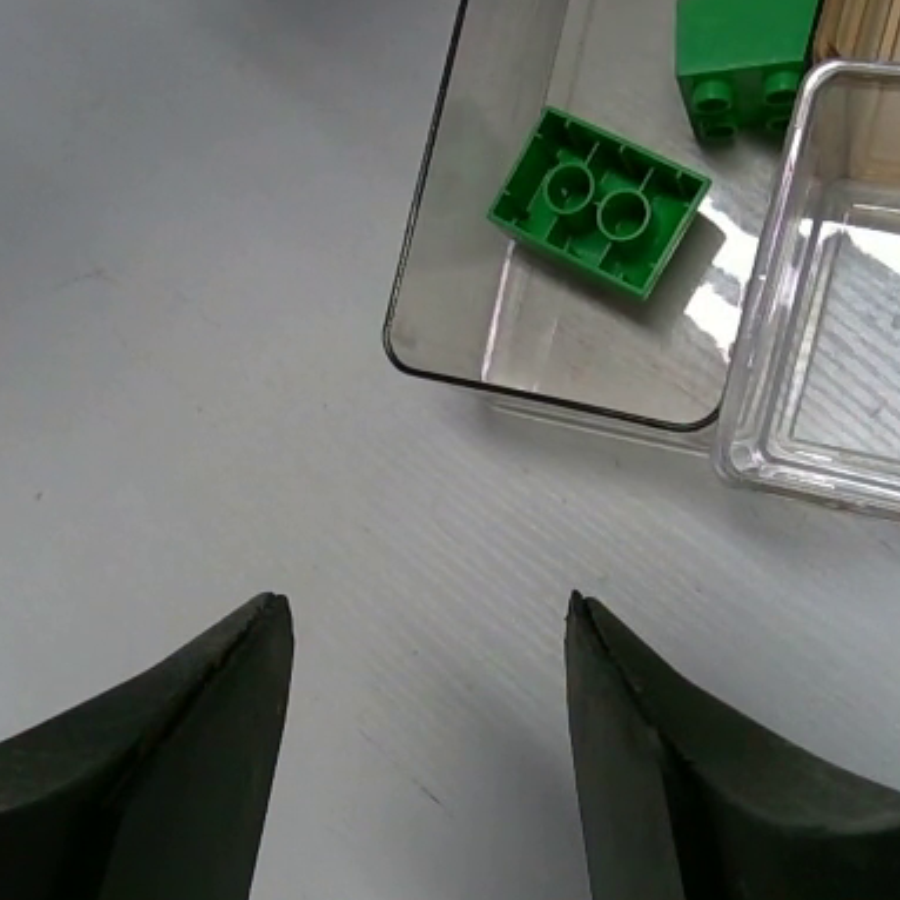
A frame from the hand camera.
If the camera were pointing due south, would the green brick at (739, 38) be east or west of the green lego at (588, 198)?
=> west
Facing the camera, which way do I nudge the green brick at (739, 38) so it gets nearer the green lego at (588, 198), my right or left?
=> right
